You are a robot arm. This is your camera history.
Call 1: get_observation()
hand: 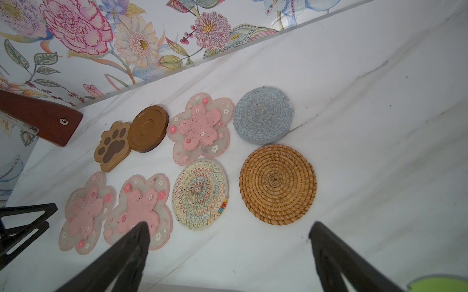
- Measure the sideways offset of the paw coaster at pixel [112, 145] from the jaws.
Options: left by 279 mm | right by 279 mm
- left by 279 mm
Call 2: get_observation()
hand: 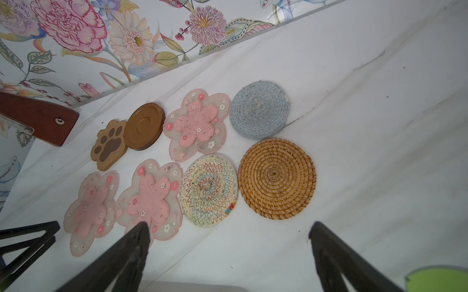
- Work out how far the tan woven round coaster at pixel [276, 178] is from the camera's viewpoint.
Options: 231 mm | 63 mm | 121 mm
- 231 mm
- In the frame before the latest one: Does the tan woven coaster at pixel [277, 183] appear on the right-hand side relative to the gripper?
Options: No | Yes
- Yes
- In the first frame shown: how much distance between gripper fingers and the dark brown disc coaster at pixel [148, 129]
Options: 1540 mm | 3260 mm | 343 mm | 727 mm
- 343 mm
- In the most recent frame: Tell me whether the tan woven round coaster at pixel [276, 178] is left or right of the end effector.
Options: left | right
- right
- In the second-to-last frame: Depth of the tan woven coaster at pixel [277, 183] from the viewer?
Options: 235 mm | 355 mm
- 235 mm
